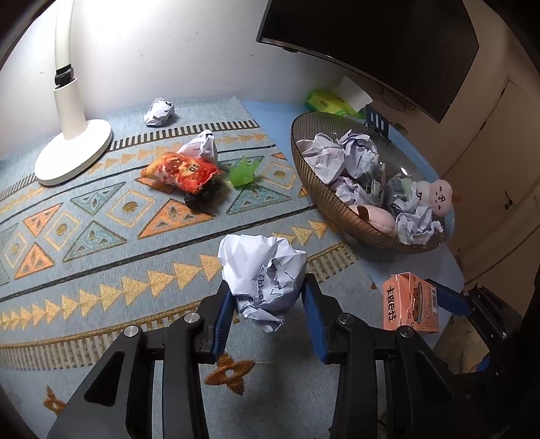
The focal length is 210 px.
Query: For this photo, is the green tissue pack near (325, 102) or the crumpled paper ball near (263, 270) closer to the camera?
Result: crumpled paper ball
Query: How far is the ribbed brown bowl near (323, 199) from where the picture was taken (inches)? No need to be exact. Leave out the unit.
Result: 8
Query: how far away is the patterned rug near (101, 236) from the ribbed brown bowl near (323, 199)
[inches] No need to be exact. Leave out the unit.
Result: 9
